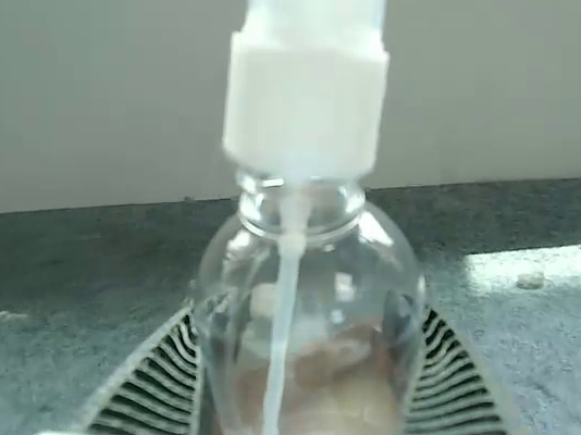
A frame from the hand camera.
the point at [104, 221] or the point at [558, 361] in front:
point at [558, 361]
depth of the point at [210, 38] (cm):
34.9
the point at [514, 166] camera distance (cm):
44.0
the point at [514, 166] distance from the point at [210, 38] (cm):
28.8
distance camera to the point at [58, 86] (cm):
36.0
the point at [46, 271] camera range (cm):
35.9
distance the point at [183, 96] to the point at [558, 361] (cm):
31.1
